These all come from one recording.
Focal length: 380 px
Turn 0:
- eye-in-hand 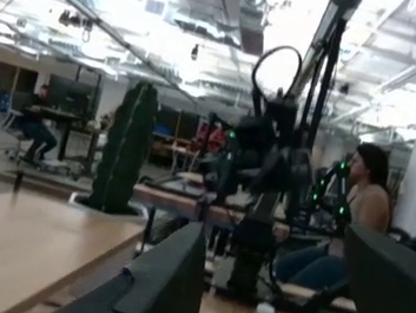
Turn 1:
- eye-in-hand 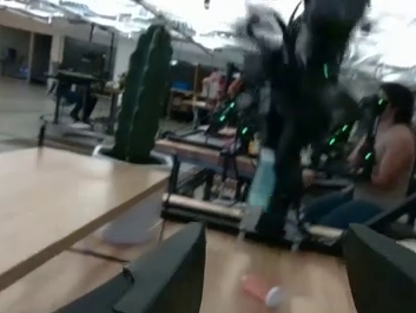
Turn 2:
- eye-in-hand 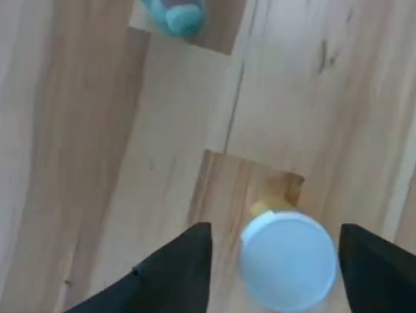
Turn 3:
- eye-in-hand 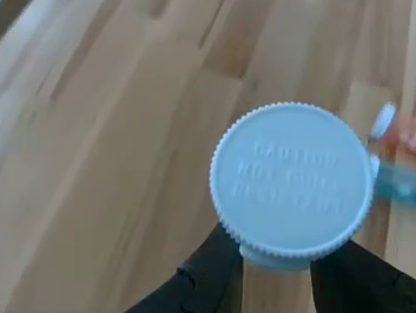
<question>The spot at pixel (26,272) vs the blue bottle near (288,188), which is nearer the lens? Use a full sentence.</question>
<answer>Of the spot at pixel (26,272) and the blue bottle near (288,188), nearest the camera position is the blue bottle near (288,188).</answer>
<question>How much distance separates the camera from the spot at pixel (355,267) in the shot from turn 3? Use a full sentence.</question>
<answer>The spot at pixel (355,267) in the shot from turn 3 sits 0.07 m from the camera.</answer>
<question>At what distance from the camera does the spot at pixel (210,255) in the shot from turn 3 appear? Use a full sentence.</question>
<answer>Looking through the camera, the spot at pixel (210,255) in the shot from turn 3 is about 0.08 m away.</answer>
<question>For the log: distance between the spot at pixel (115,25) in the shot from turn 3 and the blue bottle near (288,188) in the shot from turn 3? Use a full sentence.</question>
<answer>A string stretched from the spot at pixel (115,25) in the shot from turn 3 to the blue bottle near (288,188) in the shot from turn 3 would measure 0.32 m.</answer>
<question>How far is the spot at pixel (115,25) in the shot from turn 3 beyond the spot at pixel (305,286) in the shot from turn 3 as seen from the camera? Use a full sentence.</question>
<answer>The camera's distance to the spot at pixel (115,25) in the shot from turn 3 is greater than its distance to the spot at pixel (305,286) in the shot from turn 3 by 0.12 m.</answer>
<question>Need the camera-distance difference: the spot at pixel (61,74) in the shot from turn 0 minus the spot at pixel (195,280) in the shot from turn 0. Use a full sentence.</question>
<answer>Along the optical axis, the spot at pixel (61,74) in the shot from turn 0 is offset behind the spot at pixel (195,280) in the shot from turn 0 by 5.42 m.</answer>
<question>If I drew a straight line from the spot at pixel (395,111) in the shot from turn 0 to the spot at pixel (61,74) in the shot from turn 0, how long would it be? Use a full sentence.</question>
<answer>The Euclidean distance from the spot at pixel (395,111) in the shot from turn 0 to the spot at pixel (61,74) in the shot from turn 0 measures 4.54 m.</answer>
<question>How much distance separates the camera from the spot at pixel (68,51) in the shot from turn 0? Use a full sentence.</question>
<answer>Looking through the camera, the spot at pixel (68,51) in the shot from turn 0 is about 5.51 m away.</answer>
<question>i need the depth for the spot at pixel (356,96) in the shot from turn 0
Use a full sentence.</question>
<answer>The range from the camera to the spot at pixel (356,96) in the shot from turn 0 is 4.94 m.</answer>
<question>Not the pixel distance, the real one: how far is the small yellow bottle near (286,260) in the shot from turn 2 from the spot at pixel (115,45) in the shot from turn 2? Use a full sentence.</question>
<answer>As the crow flies, the small yellow bottle near (286,260) in the shot from turn 2 to the spot at pixel (115,45) in the shot from turn 2 is 0.11 m.</answer>
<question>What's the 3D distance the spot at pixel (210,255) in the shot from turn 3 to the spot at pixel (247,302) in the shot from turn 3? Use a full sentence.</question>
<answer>The Euclidean distance from the spot at pixel (210,255) in the shot from turn 3 to the spot at pixel (247,302) in the shot from turn 3 measures 0.17 m.</answer>
